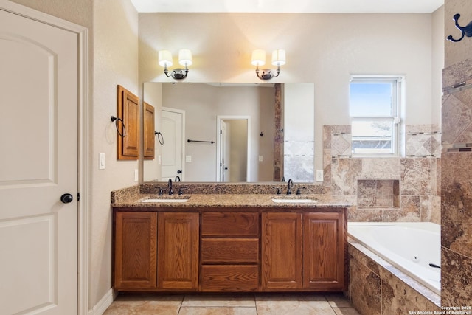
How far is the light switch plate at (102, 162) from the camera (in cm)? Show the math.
Opposite edges: (102, 152), (101, 169)
Physical size ≈ 12.8 cm
Size in the image = √((102 - 101)² + (169 - 152)²) = 17 px
Focal length ≈ 230 px
Distance = focal length × physical size / size in the image = 230 × 12.8 / 17 = 173.2 cm
